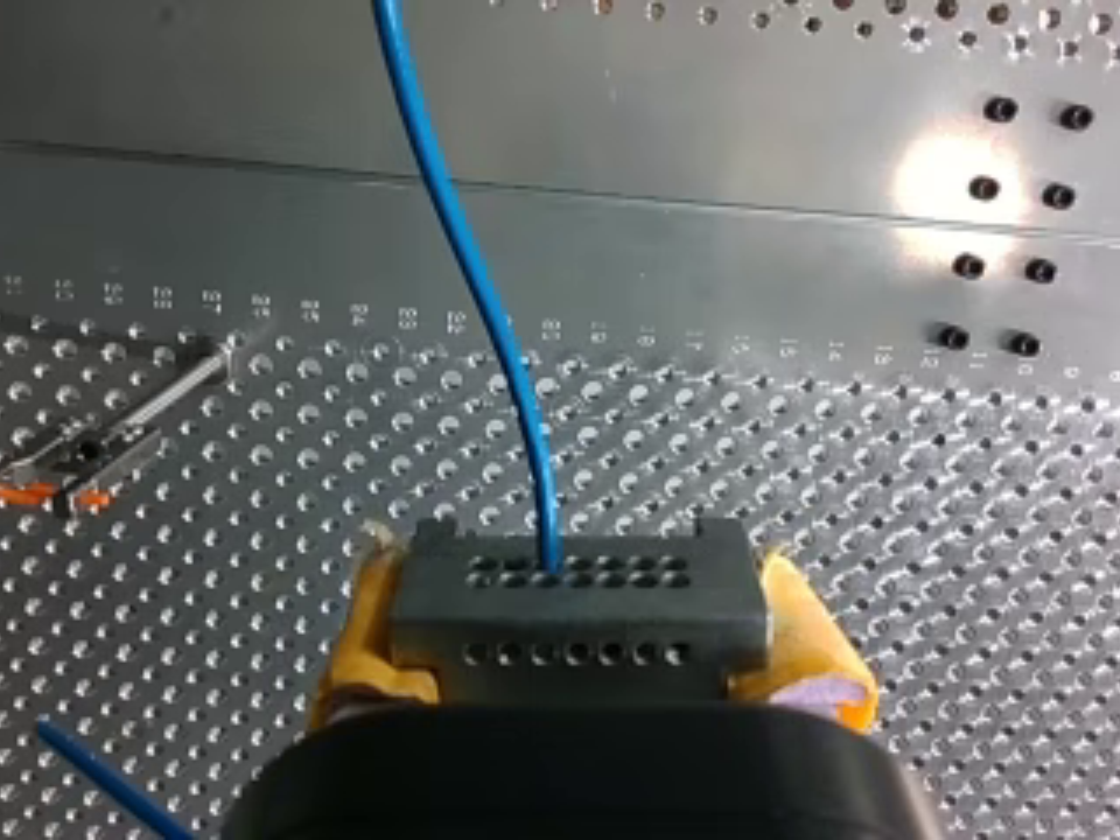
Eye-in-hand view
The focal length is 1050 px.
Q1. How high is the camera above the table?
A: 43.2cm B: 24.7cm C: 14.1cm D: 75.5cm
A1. A

